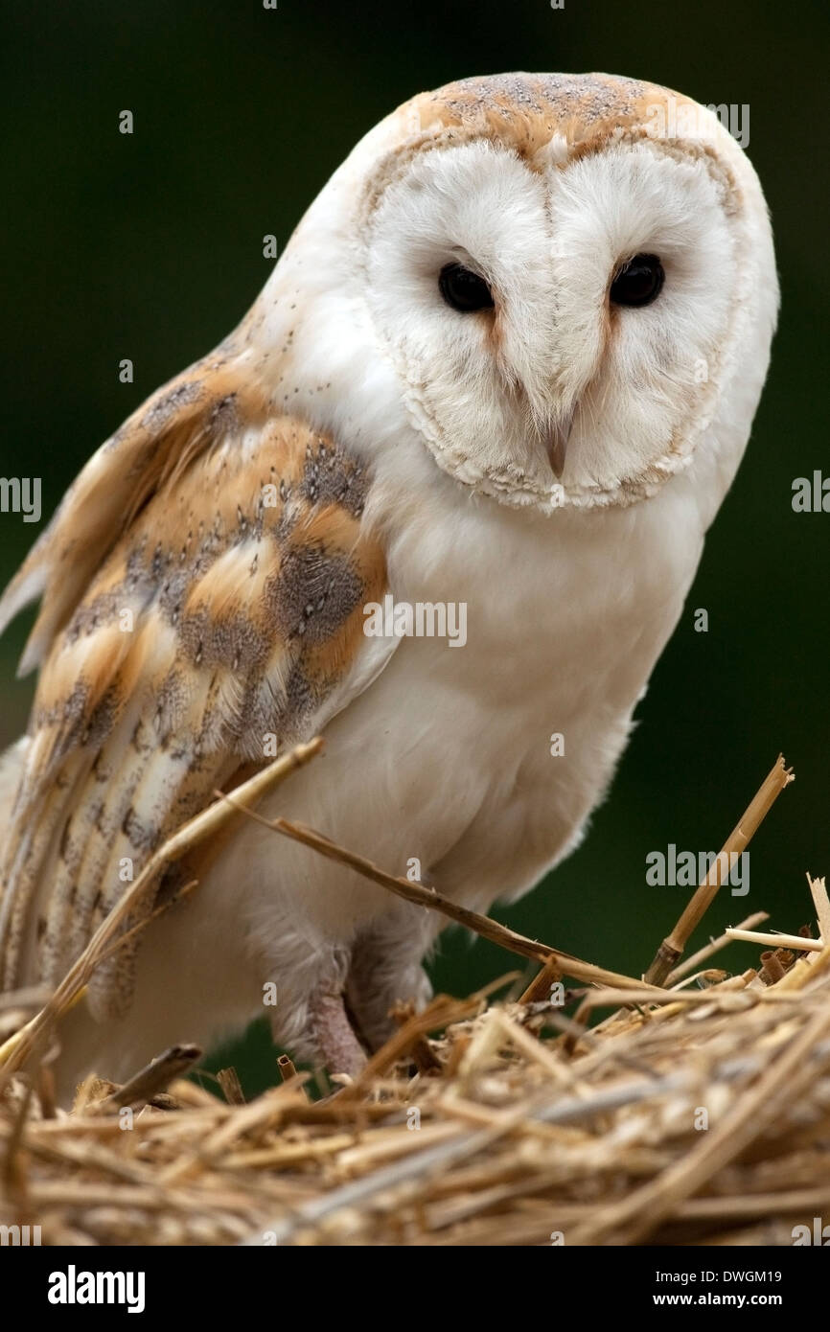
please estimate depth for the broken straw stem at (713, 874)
It's roughly 0.526 m from the lens.
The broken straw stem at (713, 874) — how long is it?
0.055 m, roughly.
